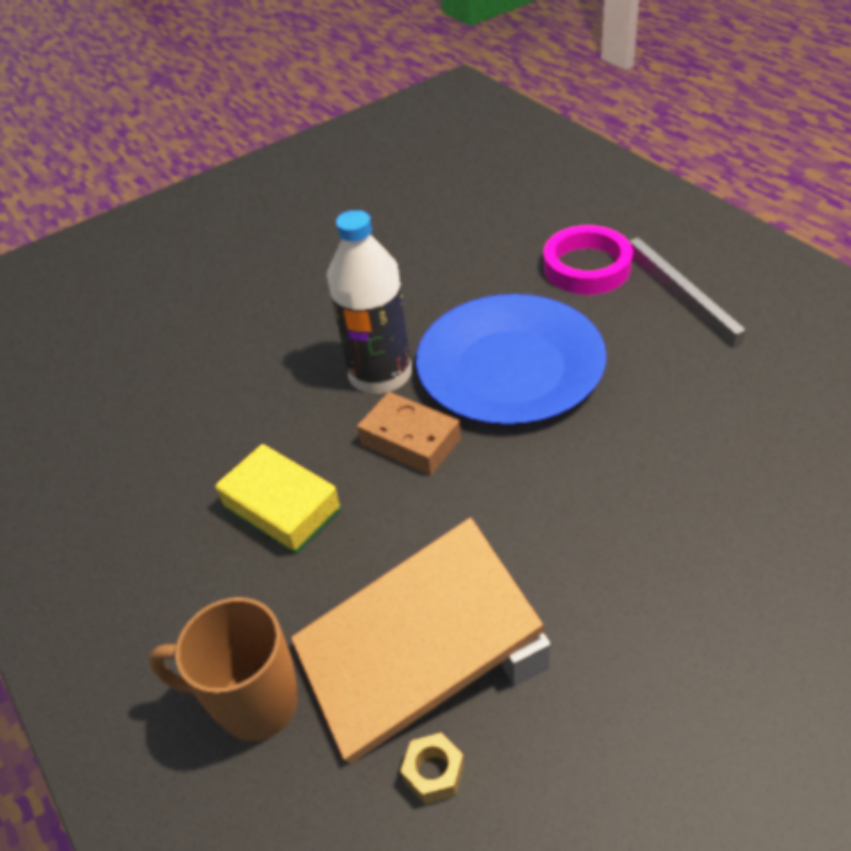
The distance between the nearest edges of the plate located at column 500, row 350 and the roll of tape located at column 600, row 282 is 4cm.
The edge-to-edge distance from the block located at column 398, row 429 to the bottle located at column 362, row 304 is 3cm.
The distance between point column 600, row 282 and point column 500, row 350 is 15cm.
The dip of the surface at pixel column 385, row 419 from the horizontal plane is 1 degree.
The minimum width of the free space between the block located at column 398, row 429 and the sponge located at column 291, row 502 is 7cm.
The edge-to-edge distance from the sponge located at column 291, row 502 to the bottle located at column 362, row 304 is 13cm.
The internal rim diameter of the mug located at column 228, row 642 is 7cm.
